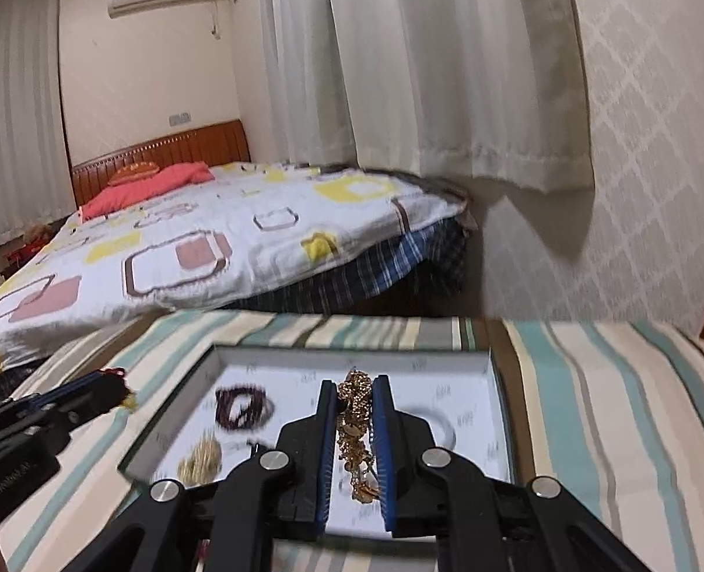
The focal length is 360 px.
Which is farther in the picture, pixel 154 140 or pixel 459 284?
pixel 154 140

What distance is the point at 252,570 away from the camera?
41mm

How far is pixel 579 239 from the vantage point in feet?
2.346

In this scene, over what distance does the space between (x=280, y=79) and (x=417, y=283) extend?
3.763 ft

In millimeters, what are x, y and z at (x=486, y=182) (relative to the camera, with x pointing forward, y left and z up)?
(901, -364, 286)

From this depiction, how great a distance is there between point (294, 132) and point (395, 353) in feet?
4.509

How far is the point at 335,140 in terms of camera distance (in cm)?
131.2

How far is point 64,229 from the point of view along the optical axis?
1.629 m

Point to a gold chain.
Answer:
[354,429]

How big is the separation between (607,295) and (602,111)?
420 mm

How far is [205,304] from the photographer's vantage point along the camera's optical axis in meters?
0.690

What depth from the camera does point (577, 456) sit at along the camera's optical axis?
0.242 m

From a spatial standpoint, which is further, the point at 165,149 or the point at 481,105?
the point at 165,149

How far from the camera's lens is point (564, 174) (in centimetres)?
63.3

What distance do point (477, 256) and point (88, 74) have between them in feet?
9.258

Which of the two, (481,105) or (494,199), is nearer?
(481,105)

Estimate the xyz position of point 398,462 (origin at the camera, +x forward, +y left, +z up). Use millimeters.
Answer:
(71, -10, -38)

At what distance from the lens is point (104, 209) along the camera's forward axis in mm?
1739
